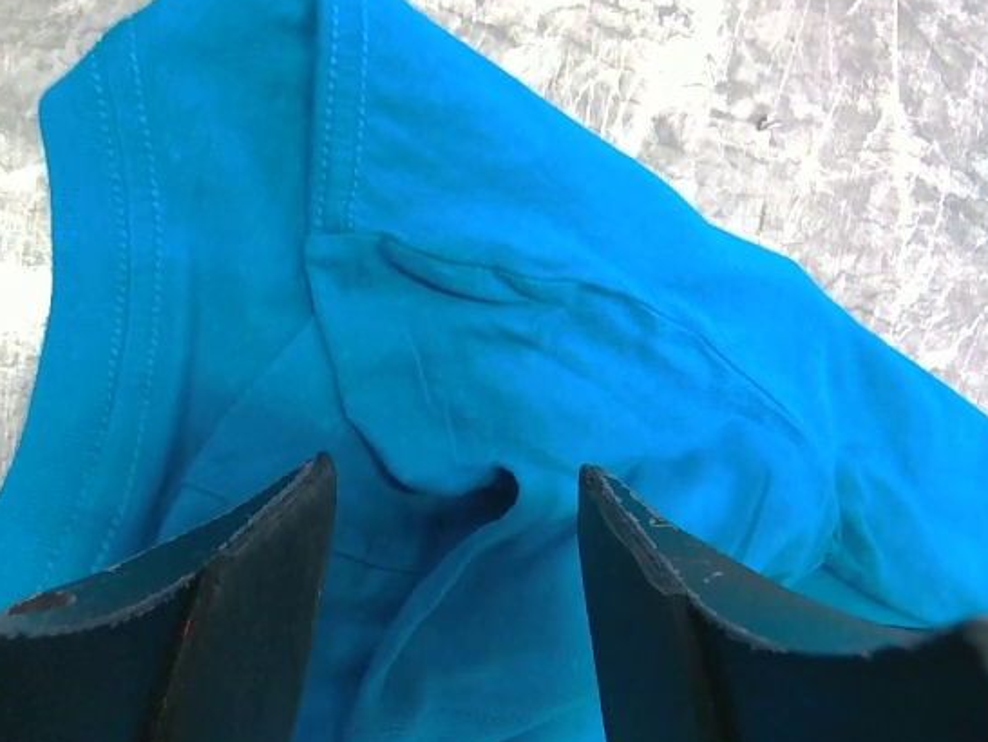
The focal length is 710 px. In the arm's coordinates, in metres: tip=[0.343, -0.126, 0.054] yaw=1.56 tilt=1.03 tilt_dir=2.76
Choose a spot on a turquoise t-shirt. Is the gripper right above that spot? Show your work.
Turquoise t-shirt: pixel (337, 243)
Going straight down, the gripper lands at: (397, 469)
Gap right in the picture ≈ -0.017 m
Gap up in the picture ≈ 0.054 m
Picture right, in the arm's axes = (cos(yaw), sin(yaw)) = (cos(1.56), sin(1.56)) = (0.011, 1.000)
Picture up, in the arm's axes = (-sin(yaw), cos(yaw)) = (-1.000, 0.011)
Move = gap right × picture right + gap up × picture up = -0.017 × (0.011, 1.000) + 0.054 × (-1.000, 0.011) = (-0.054, -0.016) m
Target = tip + move = (0.343, -0.126) + (-0.054, -0.016) = (0.289, -0.142) m
Distance to move = √((-0.054)² + (-0.016)²) = 0.056 m
Lined up (within 0.02 m)? 0.056 ≥ 0.02, so no
